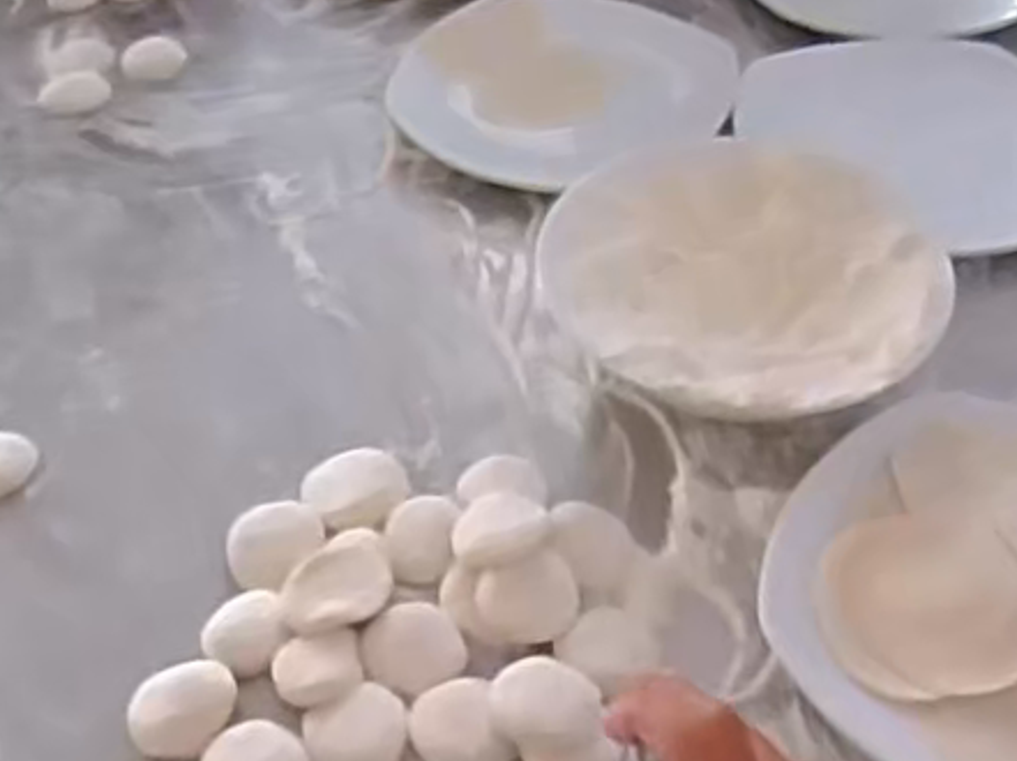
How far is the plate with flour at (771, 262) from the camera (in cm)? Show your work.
Opposite edges: (537, 281), (954, 278)
Real span ≈ 18.6 cm
Span in pixels = √((954 - 537)² + (281 - 278)²) = 417 px
Focal length ≈ 1360 px
Distance = focal length × real span / span in pixels = 1360 × 18.6 / 417 = 60.7 cm
